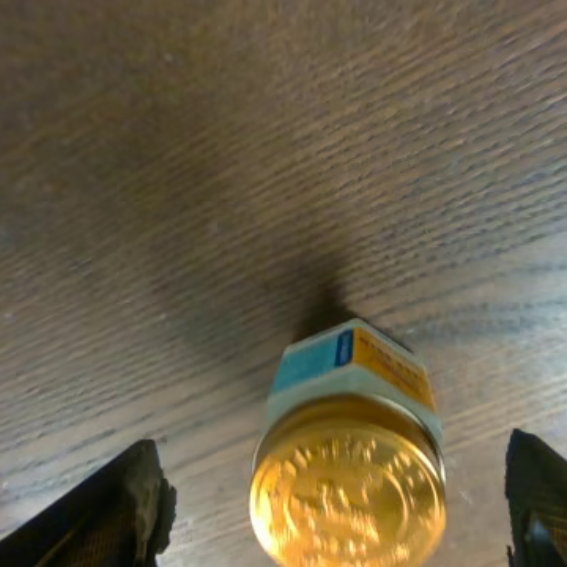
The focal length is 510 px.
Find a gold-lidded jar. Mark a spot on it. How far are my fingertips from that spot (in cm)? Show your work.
Where the fingertips would meet: pixel (312, 469), depth: about 9.5 cm
Gold-lidded jar: pixel (347, 506), depth: about 9.8 cm
Forward = object depth - fingertip depth = 9.8 - 9.5 = 0.3 cm
Right of the fingertips: about 0.7 cm
Down from the fingertips: about 0.8 cm
Total distance = sqrt(forward^2 + right^2 + down^2) = sqrt(0.3^2 + 0.7^2 + 0.8^2) = 1.1 cm
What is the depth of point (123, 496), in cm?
7.8
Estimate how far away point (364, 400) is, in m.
0.10
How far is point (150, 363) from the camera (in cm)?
15.1
